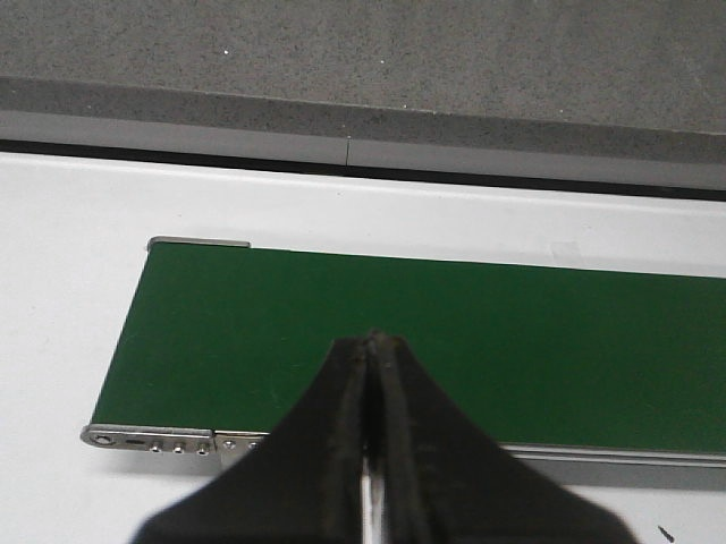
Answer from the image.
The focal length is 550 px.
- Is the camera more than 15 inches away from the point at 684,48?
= yes
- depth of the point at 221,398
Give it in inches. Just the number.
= 14.2
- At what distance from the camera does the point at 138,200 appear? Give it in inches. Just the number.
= 21.9
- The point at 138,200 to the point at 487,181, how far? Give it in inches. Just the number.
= 14.7
